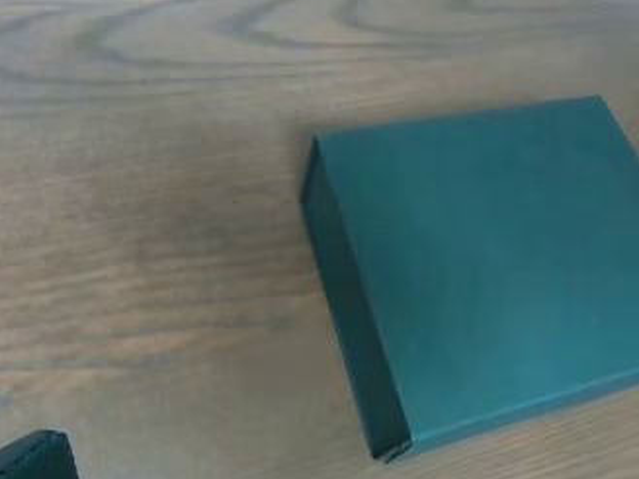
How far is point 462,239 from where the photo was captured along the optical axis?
0.35 m

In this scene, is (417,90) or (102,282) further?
(417,90)

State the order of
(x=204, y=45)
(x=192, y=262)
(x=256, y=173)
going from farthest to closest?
(x=204, y=45) > (x=256, y=173) > (x=192, y=262)

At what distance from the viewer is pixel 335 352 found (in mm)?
401

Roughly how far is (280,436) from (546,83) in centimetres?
36.3

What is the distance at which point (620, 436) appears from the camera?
0.40 m

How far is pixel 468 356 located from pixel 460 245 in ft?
0.21

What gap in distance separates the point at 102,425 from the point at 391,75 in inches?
12.96

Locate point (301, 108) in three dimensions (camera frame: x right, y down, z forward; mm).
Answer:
(-12, -98, 481)

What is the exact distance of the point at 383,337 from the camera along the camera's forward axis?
0.32 m

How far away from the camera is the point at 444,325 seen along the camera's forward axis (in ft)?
1.06

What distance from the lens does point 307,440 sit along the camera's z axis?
1.231 feet

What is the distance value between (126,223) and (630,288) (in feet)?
1.02

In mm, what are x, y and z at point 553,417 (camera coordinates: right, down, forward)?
(152, 115, 400)

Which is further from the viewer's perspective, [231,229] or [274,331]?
[231,229]

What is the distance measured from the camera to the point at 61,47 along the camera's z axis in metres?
0.48

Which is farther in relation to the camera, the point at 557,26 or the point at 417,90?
the point at 557,26

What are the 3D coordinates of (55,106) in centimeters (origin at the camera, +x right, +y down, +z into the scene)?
(-18.2, -9.2, 45.4)

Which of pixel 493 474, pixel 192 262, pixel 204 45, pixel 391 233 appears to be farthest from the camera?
pixel 204 45

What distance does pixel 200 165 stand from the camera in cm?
44.8

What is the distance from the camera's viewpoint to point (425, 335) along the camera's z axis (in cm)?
32.1

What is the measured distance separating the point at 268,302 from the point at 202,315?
4.2 centimetres

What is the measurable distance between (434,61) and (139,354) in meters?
0.33
